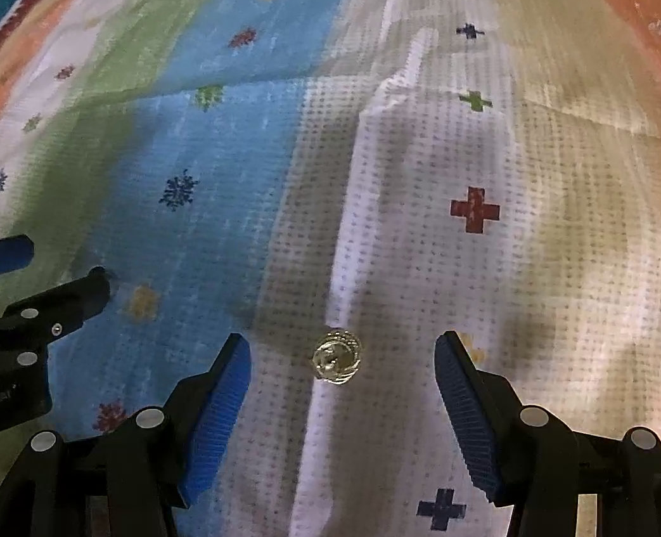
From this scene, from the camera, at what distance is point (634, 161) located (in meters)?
0.141

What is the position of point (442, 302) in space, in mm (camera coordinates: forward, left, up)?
(139, -41, -13)

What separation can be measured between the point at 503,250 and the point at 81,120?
272 mm

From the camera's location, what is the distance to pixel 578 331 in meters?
0.126

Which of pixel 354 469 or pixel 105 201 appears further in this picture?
pixel 105 201

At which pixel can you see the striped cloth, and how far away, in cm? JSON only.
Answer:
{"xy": [572, 165], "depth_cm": 14.5}

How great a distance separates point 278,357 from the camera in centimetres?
14.4

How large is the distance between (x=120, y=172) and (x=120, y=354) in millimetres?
102

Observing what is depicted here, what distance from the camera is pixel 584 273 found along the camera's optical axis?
13.1 centimetres

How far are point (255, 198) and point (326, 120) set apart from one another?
5.0cm

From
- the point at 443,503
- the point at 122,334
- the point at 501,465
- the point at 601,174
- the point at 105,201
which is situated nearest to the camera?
the point at 501,465

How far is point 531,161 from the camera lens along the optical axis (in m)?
0.149

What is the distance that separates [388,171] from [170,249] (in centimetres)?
10.5

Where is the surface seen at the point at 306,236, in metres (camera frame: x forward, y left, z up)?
(0.158, 0.010, 0.013)

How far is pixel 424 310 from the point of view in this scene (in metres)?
0.139

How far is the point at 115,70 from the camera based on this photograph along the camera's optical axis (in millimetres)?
230

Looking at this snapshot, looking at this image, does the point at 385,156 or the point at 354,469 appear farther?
the point at 385,156

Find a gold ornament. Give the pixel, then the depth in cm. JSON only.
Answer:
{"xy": [336, 356], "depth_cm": 14.0}

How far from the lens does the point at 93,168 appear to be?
0.200 meters
